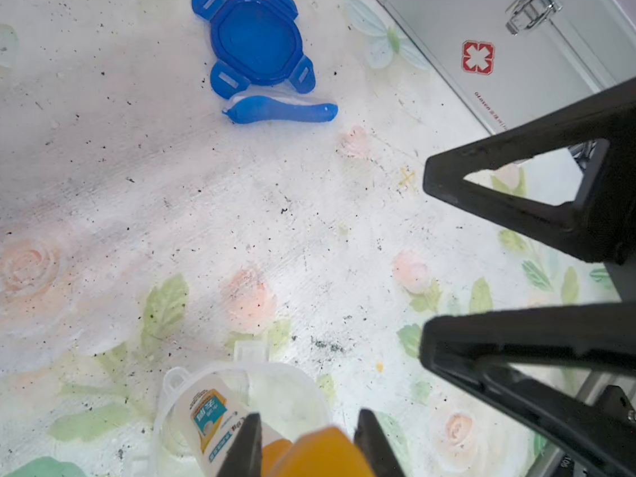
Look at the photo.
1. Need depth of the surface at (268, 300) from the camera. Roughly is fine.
From the lens, the surface at (268, 300) is about 0.31 meters away.
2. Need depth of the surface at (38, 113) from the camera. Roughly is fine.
From the lens, the surface at (38, 113) is about 0.27 meters away.
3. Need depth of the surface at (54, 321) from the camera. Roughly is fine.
From the lens, the surface at (54, 321) is about 0.25 meters away.
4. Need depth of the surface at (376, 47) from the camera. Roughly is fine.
From the lens, the surface at (376, 47) is about 0.41 meters away.
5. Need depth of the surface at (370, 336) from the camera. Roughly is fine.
From the lens, the surface at (370, 336) is about 0.34 meters away.
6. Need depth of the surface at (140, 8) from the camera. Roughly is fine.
From the lens, the surface at (140, 8) is about 0.32 meters away.
